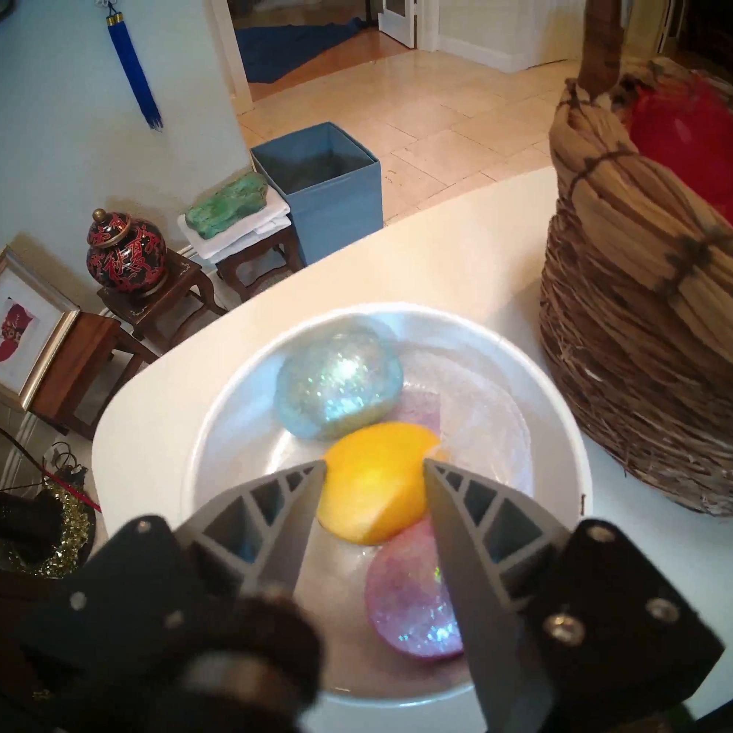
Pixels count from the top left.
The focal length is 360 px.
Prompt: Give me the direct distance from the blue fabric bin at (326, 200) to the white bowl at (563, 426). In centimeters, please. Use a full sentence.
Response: The distance from the blue fabric bin at (326, 200) to the white bowl at (563, 426) is 111.5 cm.

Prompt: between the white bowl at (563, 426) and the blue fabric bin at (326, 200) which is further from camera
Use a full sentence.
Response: Given the white bowl at (563, 426) and the blue fabric bin at (326, 200), the farther one from the lens is the blue fabric bin.

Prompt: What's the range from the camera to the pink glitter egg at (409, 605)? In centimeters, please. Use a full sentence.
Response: Measured from the camera, the pink glitter egg at (409, 605) is 10.0 cm away.

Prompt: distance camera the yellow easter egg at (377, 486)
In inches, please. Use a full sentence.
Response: The estimated depth of the yellow easter egg at (377, 486) from the camera is 4.5 in.

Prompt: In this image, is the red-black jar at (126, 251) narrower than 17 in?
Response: yep

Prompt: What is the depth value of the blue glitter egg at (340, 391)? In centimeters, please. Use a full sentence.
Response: From the lens, the blue glitter egg at (340, 391) is about 13.1 cm away.

